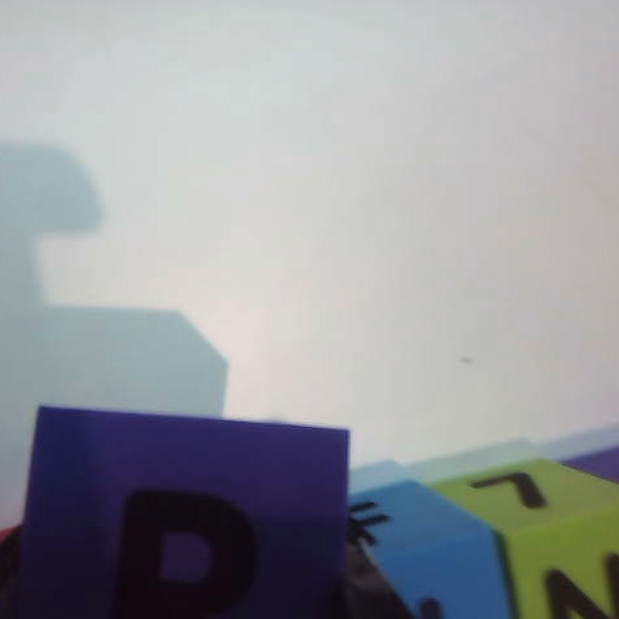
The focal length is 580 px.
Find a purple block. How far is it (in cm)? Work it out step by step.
Location: (279, 473)
Endpoints: (26, 512), (345, 534)
Size in pixels = √((345 − 26)² + (534 − 512)²) = 320 px
Physical size ≈ 4.8 cm
Depth = focal length × physical size ÷ size in pixels = 580 × 4.8 ÷ 320 = 8.7 cm
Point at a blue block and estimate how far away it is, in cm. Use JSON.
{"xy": [437, 553], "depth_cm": 16.1}
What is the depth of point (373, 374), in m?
0.211
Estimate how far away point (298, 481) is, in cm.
8.9
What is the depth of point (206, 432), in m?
0.091
